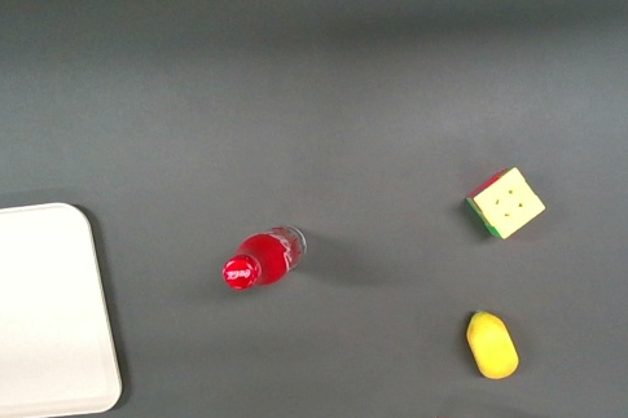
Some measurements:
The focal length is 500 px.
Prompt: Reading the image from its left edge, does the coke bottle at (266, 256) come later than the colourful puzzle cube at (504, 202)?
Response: no

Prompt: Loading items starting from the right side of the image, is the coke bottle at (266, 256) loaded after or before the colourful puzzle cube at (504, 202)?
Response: after

